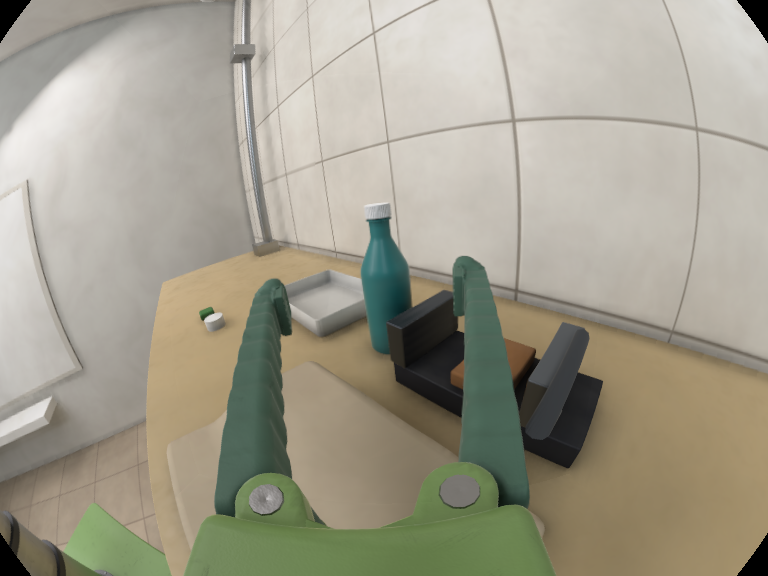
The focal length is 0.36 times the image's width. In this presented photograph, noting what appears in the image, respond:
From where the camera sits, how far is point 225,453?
0.064 m

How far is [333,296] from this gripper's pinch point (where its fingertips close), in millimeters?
365

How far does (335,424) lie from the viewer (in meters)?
0.197

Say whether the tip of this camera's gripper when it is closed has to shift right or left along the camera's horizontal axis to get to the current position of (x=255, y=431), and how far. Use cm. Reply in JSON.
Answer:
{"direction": "left", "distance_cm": 2.9}

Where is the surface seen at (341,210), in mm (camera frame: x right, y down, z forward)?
(-127, -231, 790)

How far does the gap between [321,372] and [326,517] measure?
0.158 m

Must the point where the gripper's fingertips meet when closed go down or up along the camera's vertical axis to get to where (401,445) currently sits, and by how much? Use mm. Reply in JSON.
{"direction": "down", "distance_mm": 111}

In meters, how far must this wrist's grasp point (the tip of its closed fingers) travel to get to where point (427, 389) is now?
0.130

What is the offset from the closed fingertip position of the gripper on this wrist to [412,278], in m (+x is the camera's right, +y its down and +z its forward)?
(0.079, -0.023, 0.407)

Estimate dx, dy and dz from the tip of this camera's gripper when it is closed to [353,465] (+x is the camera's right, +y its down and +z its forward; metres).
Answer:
(-0.009, 0.120, -0.074)

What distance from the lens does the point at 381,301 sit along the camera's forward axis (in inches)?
13.33

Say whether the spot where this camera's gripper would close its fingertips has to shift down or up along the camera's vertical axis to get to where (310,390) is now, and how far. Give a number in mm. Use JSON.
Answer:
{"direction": "down", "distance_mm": 97}

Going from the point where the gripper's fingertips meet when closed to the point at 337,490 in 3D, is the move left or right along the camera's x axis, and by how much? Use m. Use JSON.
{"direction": "left", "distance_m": 0.018}

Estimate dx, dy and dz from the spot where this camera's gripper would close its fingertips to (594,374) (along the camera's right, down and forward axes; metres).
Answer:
(0.275, 0.107, 0.027)

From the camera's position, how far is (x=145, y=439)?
41.94 inches

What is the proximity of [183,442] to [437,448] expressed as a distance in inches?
9.86

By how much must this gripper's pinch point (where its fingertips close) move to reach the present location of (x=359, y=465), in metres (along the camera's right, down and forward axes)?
(-0.004, 0.120, -0.074)

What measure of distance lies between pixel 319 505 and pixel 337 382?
126 mm

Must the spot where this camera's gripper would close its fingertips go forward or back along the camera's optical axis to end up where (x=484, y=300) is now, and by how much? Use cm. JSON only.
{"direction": "back", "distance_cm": 8.1}

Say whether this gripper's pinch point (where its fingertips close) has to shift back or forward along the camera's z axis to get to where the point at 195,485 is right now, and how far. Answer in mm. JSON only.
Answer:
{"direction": "back", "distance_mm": 79}
